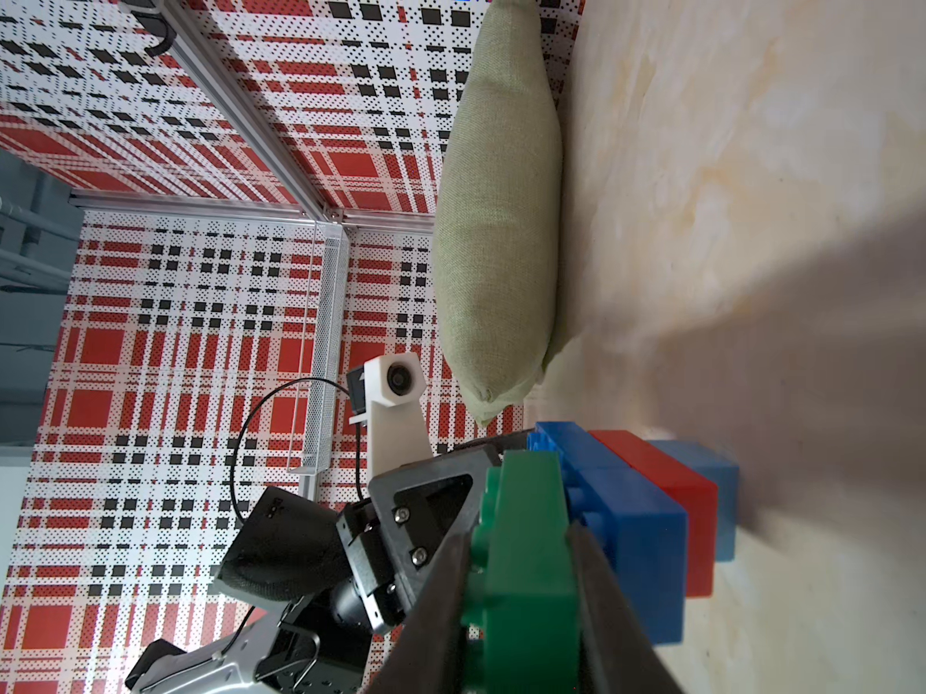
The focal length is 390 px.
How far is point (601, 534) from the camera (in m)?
0.100
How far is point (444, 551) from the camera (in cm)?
8.5
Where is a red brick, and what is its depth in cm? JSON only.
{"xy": [671, 486], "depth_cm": 11.4}
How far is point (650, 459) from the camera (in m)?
0.134
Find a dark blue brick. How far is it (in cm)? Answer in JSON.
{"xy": [628, 529], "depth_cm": 9.4}
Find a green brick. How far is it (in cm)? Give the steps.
Pixel: (526, 541)
Edges: (468, 571), (574, 571)
Size in the image = 574 − 468 = 106 px
Actual size ≈ 2.2 cm
Depth = focal length × actual size / size in the image = 390 × 2.2 / 106 = 8.1 cm
